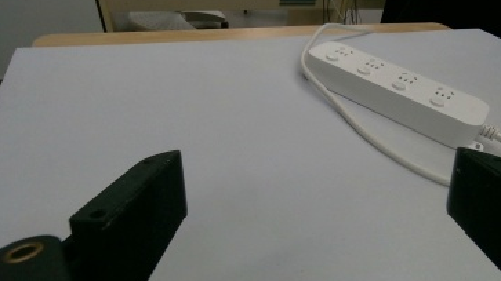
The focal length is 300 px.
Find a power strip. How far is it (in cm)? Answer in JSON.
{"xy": [417, 101], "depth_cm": 29.8}
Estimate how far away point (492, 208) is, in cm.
7.6
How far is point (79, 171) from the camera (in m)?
0.219
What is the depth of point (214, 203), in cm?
21.4
